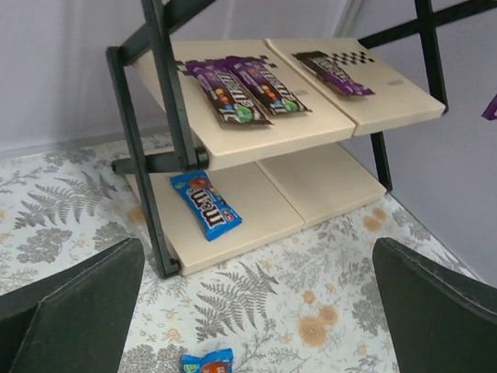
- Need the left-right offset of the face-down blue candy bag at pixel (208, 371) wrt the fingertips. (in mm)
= left 66
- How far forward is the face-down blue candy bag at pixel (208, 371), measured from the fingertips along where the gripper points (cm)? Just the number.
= 5.5
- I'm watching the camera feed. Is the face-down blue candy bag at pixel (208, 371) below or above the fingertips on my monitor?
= below
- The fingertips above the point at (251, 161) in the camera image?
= no
